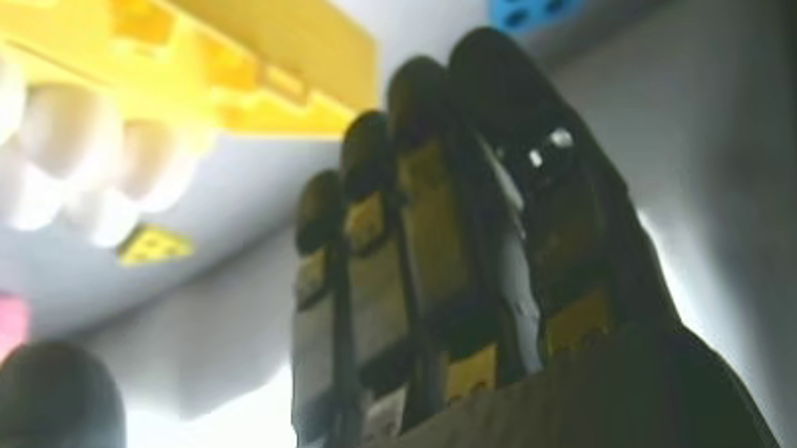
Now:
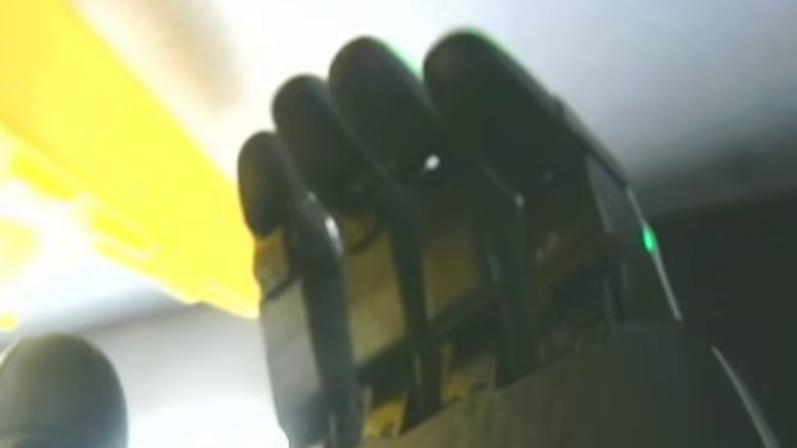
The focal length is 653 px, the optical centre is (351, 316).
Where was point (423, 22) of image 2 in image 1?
out of view
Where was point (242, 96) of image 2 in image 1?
out of view
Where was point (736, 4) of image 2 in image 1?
out of view
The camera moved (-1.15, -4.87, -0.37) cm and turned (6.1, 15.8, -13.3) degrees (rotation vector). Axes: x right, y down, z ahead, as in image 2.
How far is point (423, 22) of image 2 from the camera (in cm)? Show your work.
Match in image 1: out of view, so can't triangulate
Estimated depth ≈ 23.4 cm
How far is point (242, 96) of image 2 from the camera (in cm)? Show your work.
Match in image 1: out of view, so can't triangulate
Estimated depth ≈ 26.3 cm
